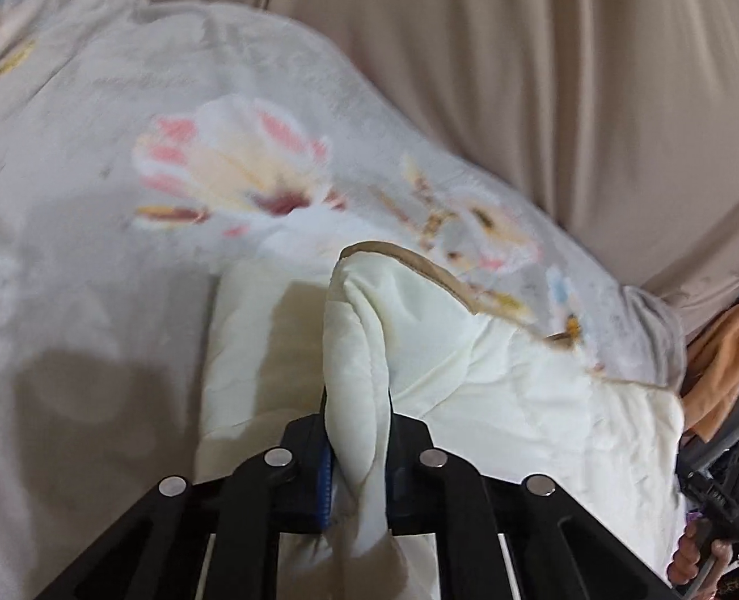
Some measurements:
Is a pleated beige curtain visible? Format: JSON
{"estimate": true}
Please give distance of the surface at x=159, y=50 from the surface at x=637, y=324. Answer in cm. Format: JSON
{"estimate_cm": 97.4}
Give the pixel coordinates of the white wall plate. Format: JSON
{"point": null}
I need to know which is nearer the camera, the surface at x=408, y=171 or the surface at x=374, y=189. Format: JSON
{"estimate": "surface at x=374, y=189"}
